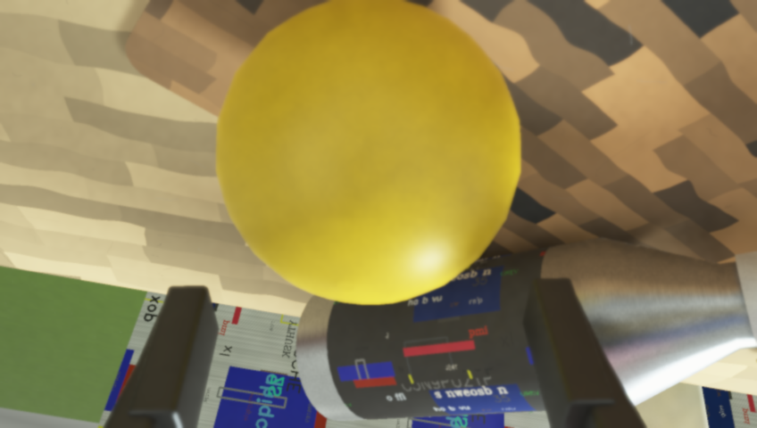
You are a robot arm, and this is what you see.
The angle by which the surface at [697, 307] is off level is 69 deg.
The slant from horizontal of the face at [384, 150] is 50 deg.
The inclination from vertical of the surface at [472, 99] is 13 deg.
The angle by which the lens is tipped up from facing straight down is 57 deg.
